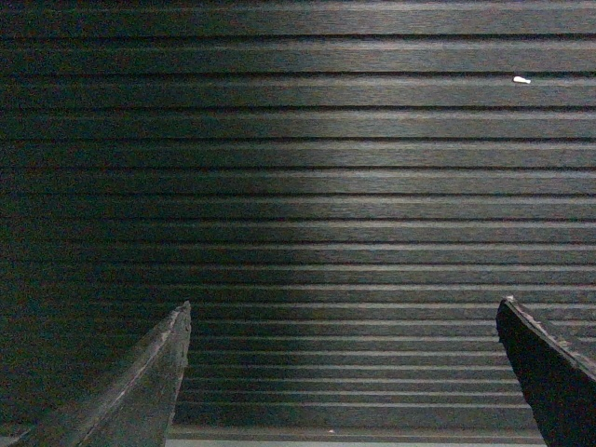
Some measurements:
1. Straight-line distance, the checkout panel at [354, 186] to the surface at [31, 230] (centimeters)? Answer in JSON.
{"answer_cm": 27.1}
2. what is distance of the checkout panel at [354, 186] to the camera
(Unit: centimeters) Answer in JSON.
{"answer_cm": 29.7}
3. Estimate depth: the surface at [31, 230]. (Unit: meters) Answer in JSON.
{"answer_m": 0.314}
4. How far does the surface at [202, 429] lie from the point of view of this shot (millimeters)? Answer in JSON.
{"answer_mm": 446}
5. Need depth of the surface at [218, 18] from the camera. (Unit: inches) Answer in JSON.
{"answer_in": 9.5}
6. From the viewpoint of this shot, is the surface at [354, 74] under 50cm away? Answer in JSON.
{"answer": true}
